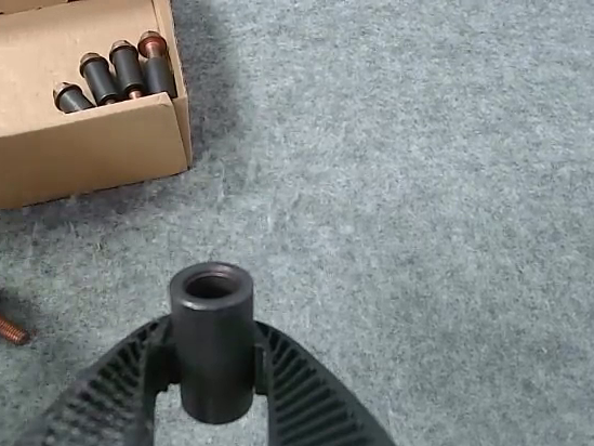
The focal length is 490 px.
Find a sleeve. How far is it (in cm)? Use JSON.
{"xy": [212, 310], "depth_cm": 10.8}
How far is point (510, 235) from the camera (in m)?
0.271
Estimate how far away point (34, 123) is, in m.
0.246
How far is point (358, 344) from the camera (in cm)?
25.4
